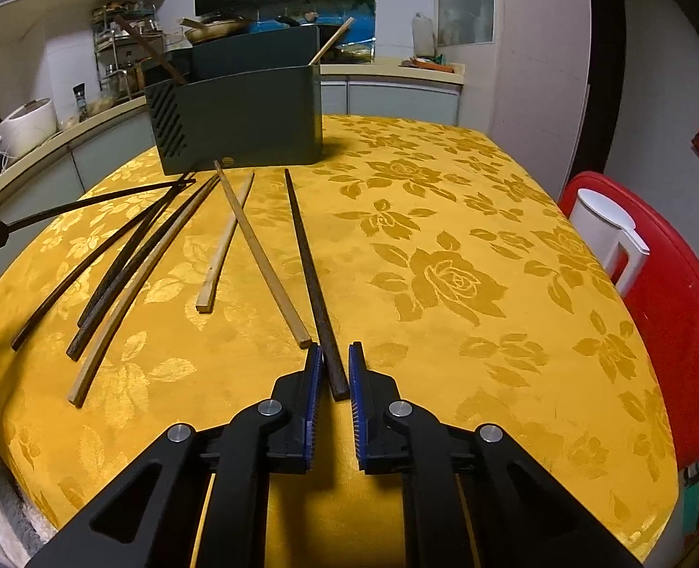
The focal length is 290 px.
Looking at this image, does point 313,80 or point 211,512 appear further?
point 313,80

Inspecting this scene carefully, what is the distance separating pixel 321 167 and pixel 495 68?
2.064 feet

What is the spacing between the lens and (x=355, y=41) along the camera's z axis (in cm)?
107.1

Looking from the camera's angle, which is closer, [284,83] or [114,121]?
[284,83]

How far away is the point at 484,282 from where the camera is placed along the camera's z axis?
0.565 feet

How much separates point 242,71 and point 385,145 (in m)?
0.212

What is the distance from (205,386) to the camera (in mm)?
117

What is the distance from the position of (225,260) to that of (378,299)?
103mm

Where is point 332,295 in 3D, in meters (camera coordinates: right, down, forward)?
(-0.010, 0.007, 0.161)

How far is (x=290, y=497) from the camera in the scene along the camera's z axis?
0.086 metres

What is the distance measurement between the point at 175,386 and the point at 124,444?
0.041 metres

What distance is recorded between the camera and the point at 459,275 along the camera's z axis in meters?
0.176

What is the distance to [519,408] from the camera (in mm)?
111

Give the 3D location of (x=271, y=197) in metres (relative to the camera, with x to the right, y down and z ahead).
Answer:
(-0.069, -0.077, 0.248)

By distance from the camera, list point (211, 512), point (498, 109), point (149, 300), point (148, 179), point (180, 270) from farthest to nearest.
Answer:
1. point (498, 109)
2. point (148, 179)
3. point (180, 270)
4. point (149, 300)
5. point (211, 512)

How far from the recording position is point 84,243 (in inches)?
7.99

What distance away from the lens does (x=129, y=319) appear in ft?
0.462
